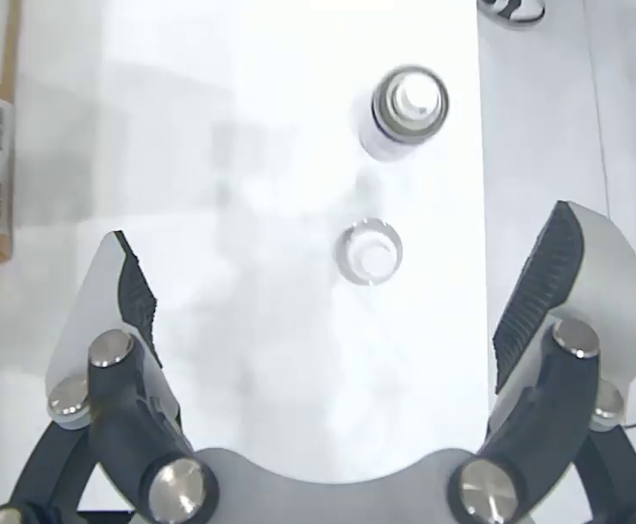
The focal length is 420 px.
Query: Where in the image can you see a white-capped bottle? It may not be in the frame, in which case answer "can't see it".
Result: column 406, row 113
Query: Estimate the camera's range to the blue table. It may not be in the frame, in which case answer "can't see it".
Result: can't see it
